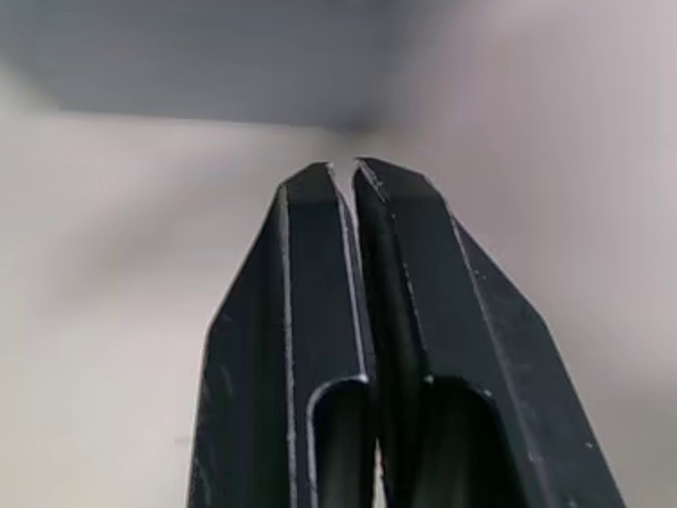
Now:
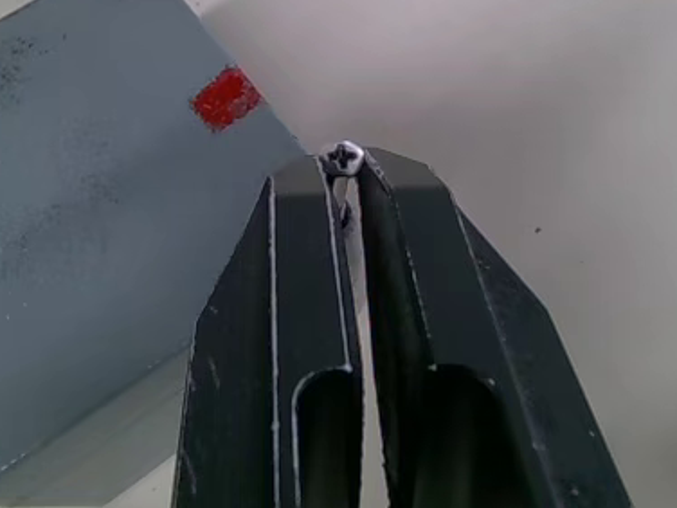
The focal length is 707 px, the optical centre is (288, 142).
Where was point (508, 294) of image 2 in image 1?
on the gripper
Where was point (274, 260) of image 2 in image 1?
on the gripper
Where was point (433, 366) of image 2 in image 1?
on the gripper
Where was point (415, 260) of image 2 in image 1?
on the gripper
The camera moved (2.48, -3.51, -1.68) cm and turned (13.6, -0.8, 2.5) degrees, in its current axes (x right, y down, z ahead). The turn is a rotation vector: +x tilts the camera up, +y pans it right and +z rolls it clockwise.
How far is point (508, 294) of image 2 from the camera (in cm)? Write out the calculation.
In image 1: it moves with the camera, so can't triangulate
Estimated depth ≈ 6.8 cm
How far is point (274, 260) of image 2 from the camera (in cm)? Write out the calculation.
In image 1: it moves with the camera, so can't triangulate
Estimated depth ≈ 7.3 cm
